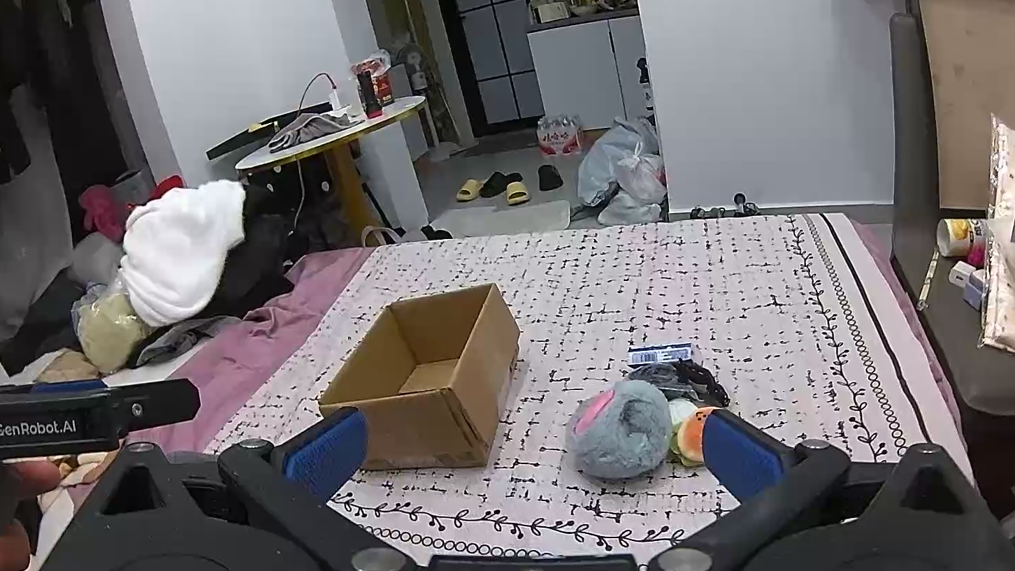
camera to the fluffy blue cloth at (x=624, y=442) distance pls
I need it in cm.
42.0 centimetres
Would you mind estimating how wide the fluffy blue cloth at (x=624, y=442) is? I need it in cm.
9.3 centimetres
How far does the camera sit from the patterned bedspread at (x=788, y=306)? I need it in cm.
61.1 centimetres
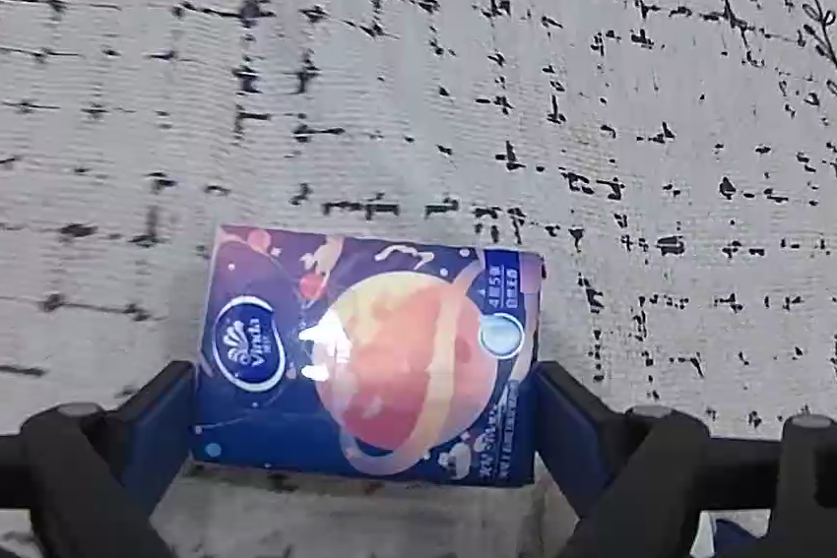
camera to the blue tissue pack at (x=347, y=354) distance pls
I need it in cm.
14.1 centimetres
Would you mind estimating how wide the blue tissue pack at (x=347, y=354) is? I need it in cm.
6.5 centimetres
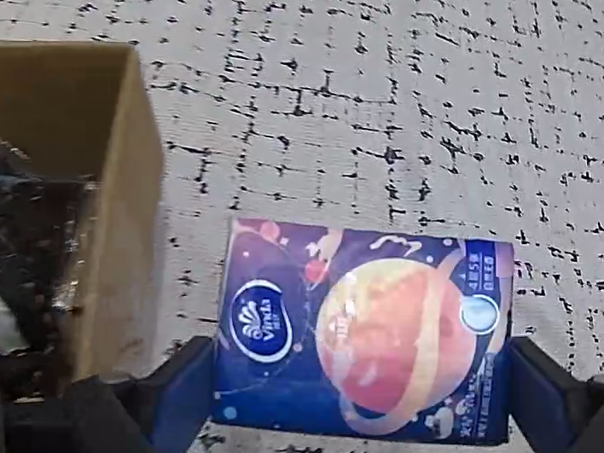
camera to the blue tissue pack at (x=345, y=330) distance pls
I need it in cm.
14.1 centimetres
